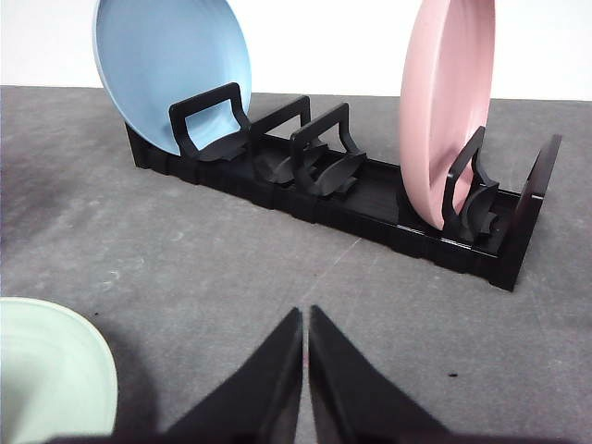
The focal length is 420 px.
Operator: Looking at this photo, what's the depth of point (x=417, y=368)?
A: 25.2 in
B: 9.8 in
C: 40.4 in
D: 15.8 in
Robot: B
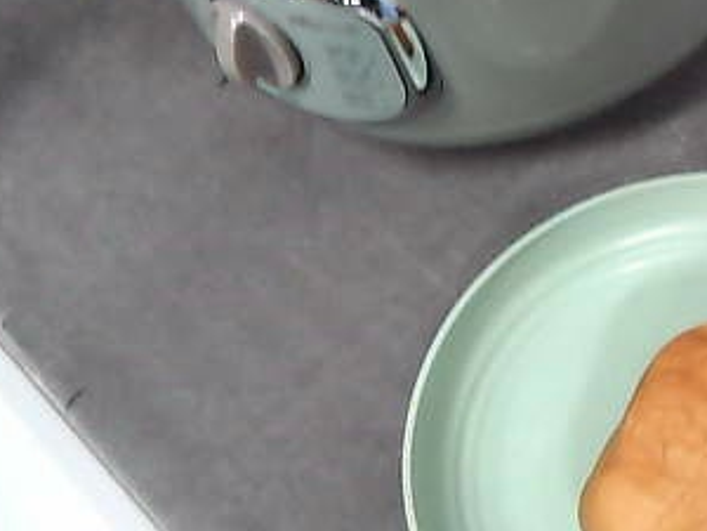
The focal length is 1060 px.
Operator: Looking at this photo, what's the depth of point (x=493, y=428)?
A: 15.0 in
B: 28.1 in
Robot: A
